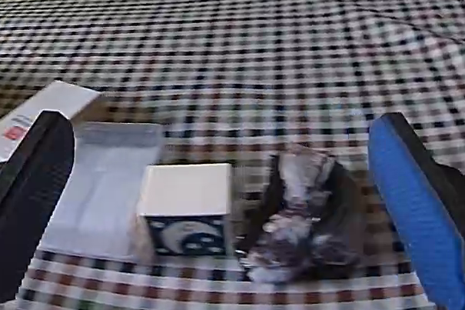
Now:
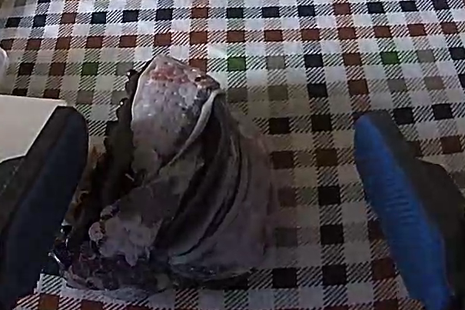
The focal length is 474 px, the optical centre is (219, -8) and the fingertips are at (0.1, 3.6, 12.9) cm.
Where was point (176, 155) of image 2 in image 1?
[315, 188]
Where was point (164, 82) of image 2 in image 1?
[299, 155]
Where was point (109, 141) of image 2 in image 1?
[268, 185]
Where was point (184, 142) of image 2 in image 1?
[319, 181]
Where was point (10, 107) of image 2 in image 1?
[194, 171]
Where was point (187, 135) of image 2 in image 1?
[320, 178]
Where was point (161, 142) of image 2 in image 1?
[304, 182]
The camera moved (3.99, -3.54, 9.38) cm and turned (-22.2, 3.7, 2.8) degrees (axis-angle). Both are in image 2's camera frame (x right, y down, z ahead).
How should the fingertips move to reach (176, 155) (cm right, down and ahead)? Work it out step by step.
Match in image 1: (315, 188)
Lens distortion: too large to triangulate
Depth by eye ≈ 11.0 cm
Right of the camera ≈ -1.0 cm
Down from the camera ≈ 4.0 cm
Offset = (right, down, depth) − fingertips = (-1.0, 4.0, 11.0) − (0.1, 3.6, 12.9) = (-1.1, 0.4, -1.9) cm
Between the fingers? yes
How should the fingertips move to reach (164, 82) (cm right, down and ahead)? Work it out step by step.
Match in image 1: (299, 155)
Lens distortion: too large to triangulate
Depth by eye ≈ 12.7 cm
Right of the camera = (x − centre x) × depth ÷ focal length = (164 − 219) × 12.7 ÷ 474 = -1.5 cm
Down from the camera = (y − centre y) × depth ÷ focal length = (82 − (-8)) × 12.7 ÷ 474 = 2.4 cm
Offset = (right, down, depth) − fingertips = (-1.5, 2.4, 12.7) − (0.1, 3.6, 12.9) = (-1.6, -1.2, -0.2) cm
Between the fingers? maybe
